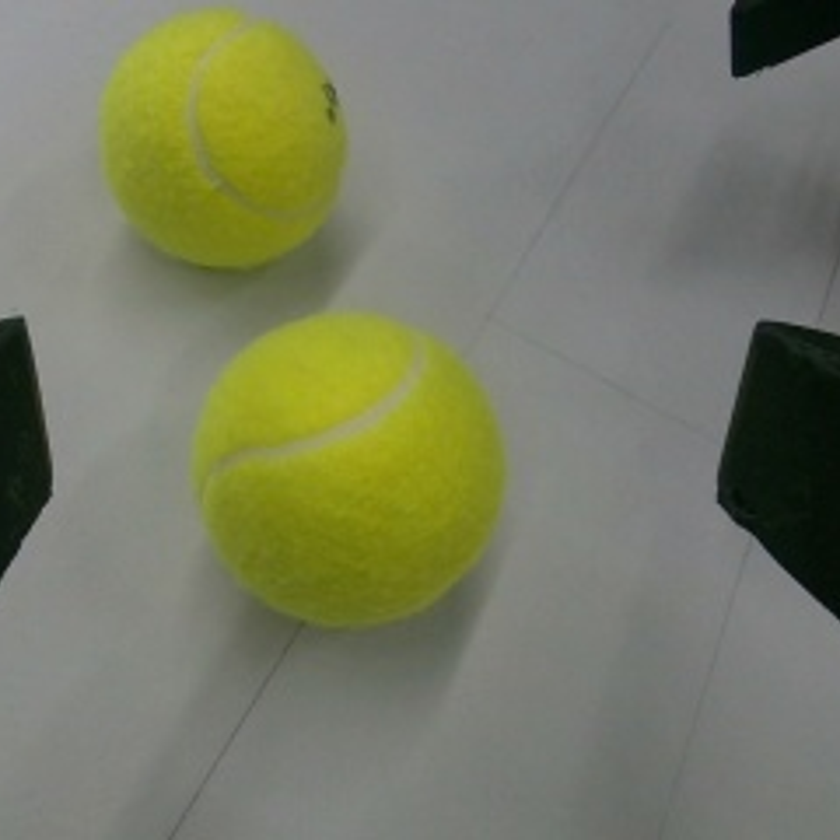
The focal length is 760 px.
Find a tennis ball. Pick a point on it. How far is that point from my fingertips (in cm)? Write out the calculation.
Where the fingertips would meet: pixel (368, 387), depth ≈ 10.8 cm
Tennis ball: pixel (348, 460), depth ≈ 13.5 cm
Ahead = object depth − fingertip depth = 13.5 − 10.8 = 2.7 cm
Right of the fingertips ≈ -0.2 cm
Down from the fingertips ≈ 1.2 cm
Distance = √(ahead² + right² + down²) = √(2.7² + (-0.2)² + 1.2²) = 3.0 cm
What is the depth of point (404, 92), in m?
0.280
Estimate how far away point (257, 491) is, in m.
0.139
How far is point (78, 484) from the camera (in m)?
0.192
